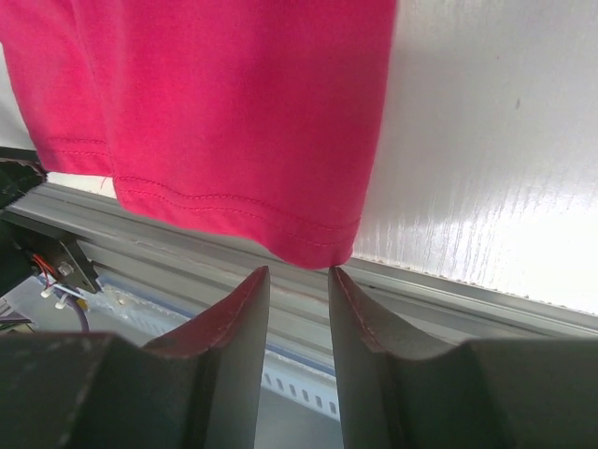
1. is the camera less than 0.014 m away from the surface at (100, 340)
No.
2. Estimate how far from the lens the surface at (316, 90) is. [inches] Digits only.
4.6
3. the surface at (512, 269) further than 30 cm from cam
No.
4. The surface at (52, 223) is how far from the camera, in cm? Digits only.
30.4
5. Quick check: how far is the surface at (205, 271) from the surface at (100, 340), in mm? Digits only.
215
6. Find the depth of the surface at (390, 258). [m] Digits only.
0.165
